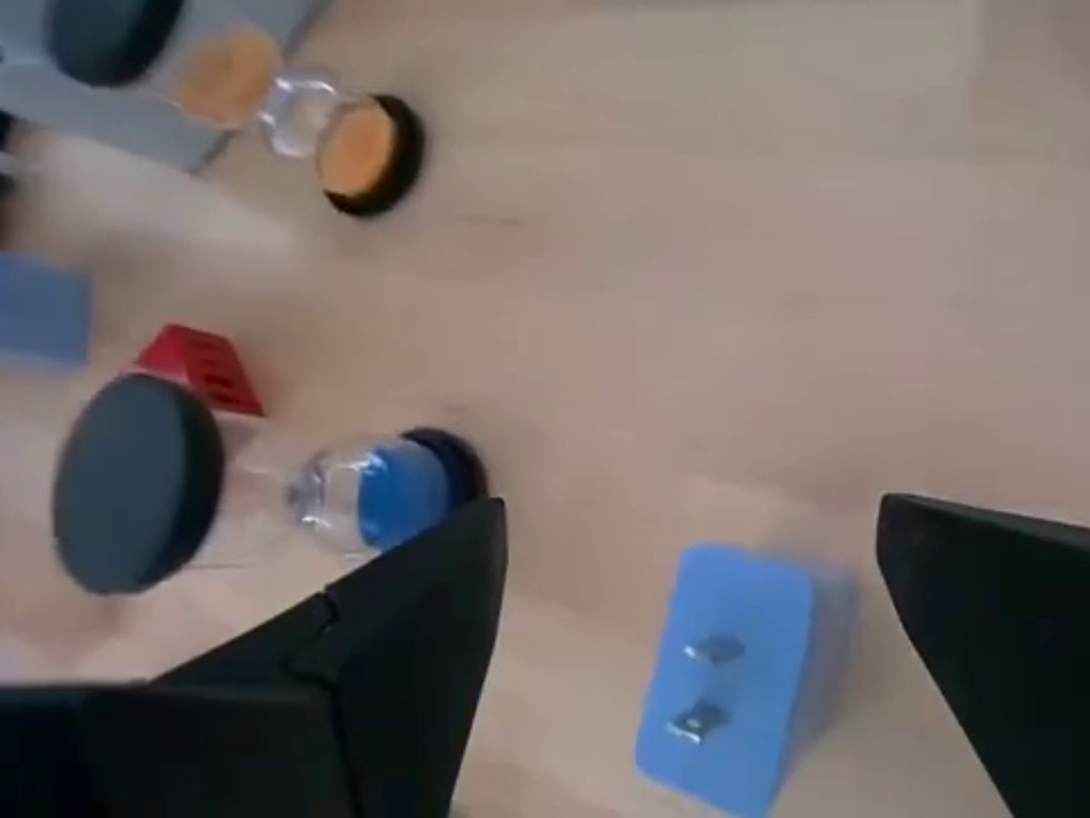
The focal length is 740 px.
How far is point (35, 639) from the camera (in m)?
0.321
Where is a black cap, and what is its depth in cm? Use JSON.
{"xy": [144, 457], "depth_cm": 15.0}
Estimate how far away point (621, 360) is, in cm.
21.9
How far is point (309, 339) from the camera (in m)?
0.277
